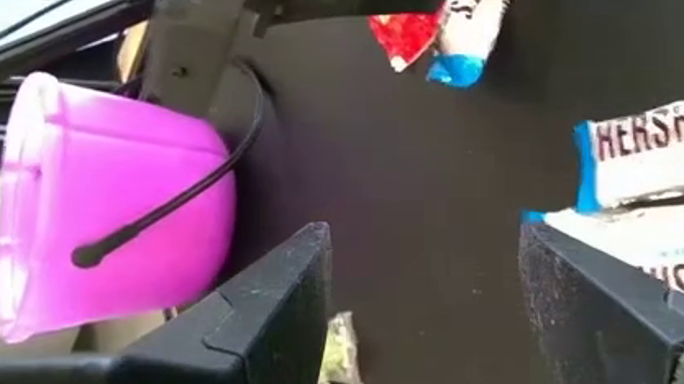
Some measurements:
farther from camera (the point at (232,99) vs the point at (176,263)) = point at (232,99)
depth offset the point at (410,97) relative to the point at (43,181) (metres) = -0.044
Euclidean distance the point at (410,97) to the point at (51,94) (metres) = 0.217
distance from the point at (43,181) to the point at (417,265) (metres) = 0.212
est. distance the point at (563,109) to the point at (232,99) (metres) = 0.287
